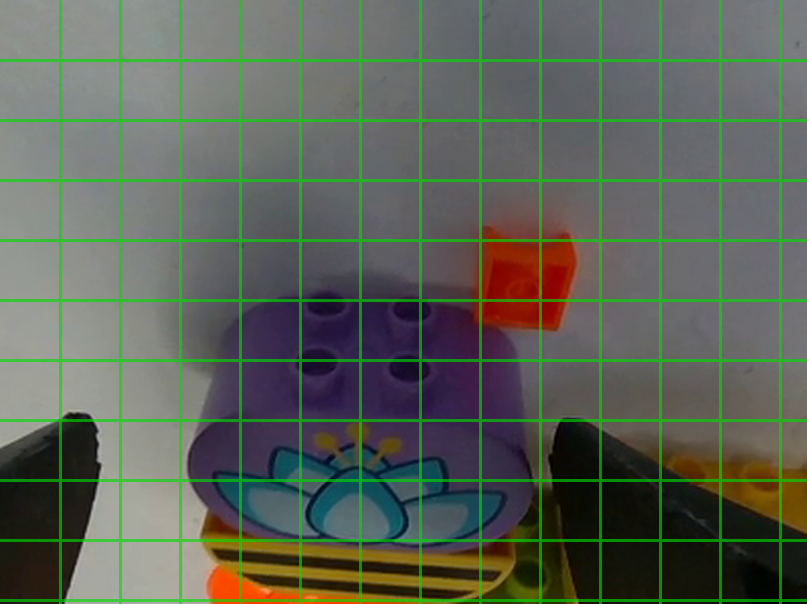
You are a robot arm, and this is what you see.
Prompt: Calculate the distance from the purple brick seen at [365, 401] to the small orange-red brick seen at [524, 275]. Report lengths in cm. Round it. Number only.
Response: 4

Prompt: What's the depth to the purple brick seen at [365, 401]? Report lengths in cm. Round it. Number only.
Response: 14

